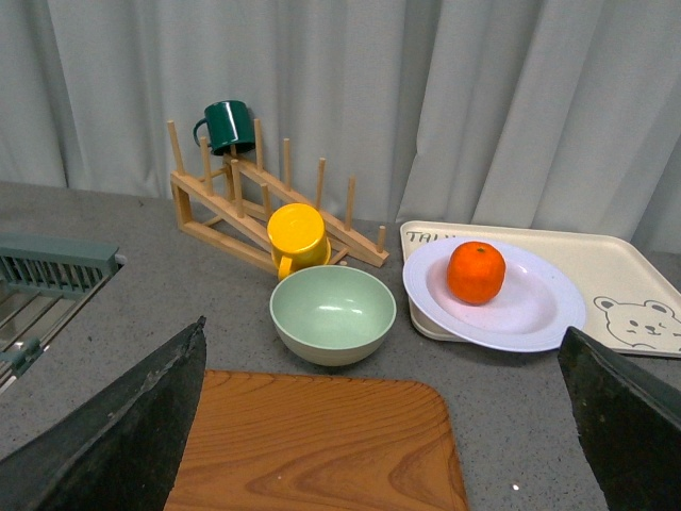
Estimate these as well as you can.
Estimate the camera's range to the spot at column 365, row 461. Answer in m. approx. 0.363 m
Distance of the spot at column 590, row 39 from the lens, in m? approx. 0.554 m
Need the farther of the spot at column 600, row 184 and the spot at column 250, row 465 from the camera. the spot at column 600, row 184
